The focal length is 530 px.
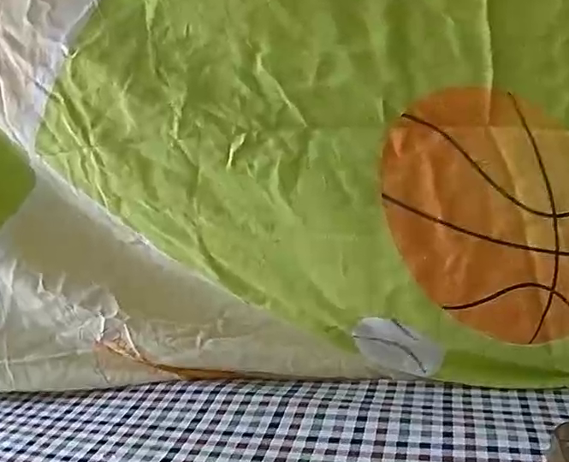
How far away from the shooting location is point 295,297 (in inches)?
13.62

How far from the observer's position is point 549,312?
11.92 inches

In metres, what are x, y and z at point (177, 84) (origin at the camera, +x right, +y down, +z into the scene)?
(-0.064, -0.094, 0.316)

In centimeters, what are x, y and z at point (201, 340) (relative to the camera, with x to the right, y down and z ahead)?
(-6.1, 7.9, 37.9)

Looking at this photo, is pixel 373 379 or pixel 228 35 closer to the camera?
pixel 228 35

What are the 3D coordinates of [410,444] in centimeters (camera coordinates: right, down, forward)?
(7.6, 12.4, 28.8)

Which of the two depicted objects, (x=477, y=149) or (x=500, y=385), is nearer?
(x=477, y=149)

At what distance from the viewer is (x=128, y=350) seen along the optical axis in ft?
1.260

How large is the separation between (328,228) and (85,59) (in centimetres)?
19.3

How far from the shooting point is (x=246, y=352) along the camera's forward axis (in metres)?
0.378

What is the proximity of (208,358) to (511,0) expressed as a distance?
1.072ft

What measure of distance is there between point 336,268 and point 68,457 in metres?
0.213

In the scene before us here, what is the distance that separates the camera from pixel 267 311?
0.360 metres

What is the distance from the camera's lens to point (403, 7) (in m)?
0.289

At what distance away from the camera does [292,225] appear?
32.5 centimetres

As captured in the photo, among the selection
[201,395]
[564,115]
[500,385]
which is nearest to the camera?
[564,115]

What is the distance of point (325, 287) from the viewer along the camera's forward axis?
33.4 cm

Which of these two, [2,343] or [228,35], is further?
[2,343]

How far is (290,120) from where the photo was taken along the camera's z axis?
0.312 meters

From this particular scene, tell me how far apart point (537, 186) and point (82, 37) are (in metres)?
0.298

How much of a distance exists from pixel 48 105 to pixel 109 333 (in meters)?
0.177

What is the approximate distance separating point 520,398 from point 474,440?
0.074 metres

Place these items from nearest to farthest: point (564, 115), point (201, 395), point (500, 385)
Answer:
1. point (564, 115)
2. point (500, 385)
3. point (201, 395)
